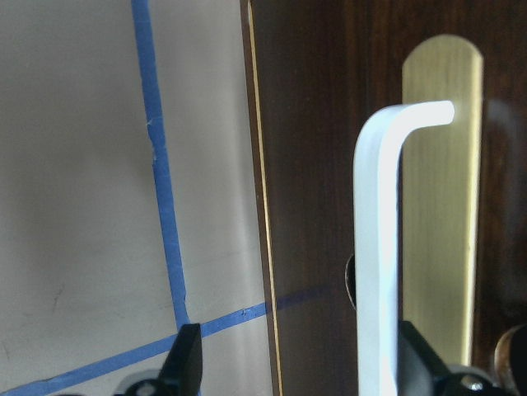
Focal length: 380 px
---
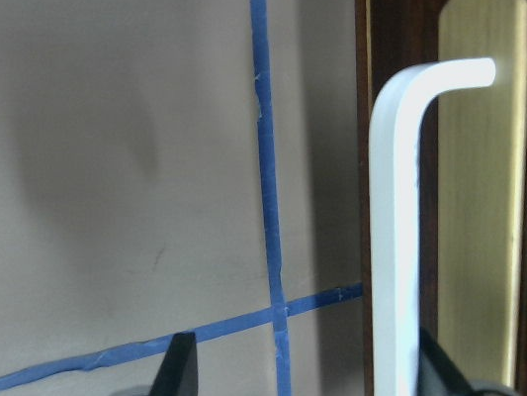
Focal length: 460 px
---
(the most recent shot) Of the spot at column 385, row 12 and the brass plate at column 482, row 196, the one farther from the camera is the spot at column 385, row 12.
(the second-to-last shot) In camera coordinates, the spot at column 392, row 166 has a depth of 13 cm.
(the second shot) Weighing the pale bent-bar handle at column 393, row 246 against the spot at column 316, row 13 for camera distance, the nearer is the pale bent-bar handle at column 393, row 246.
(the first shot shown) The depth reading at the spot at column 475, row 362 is 14 cm.
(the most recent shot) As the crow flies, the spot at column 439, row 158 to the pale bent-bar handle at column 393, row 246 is 4 cm.
